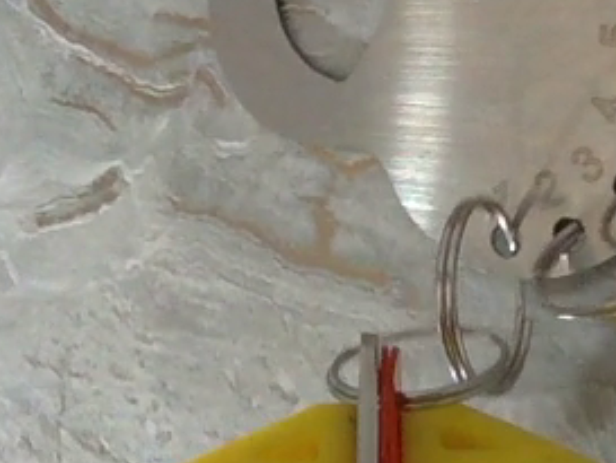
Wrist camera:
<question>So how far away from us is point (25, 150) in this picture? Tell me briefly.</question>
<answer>Roughly 16.9 centimetres from the viewpoint.</answer>
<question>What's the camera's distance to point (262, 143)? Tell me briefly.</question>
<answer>About 13.6 centimetres from the camera.</answer>
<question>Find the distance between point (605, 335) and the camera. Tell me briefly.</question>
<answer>10.6 centimetres, roughly.</answer>
